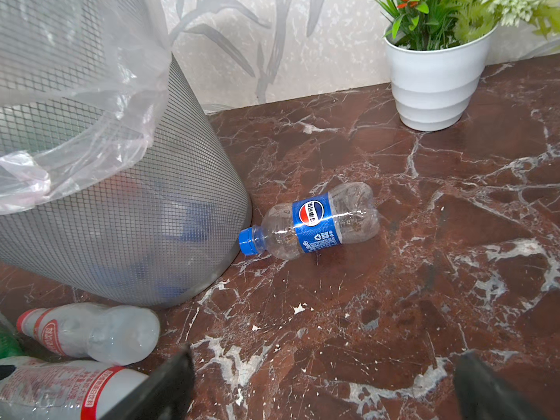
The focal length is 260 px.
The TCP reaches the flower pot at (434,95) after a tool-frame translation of 0.147 meters right, 0.063 meters up and 0.294 meters forward.
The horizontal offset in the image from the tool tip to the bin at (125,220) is 0.165 meters left.
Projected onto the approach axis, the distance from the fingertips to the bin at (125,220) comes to 0.141 meters.
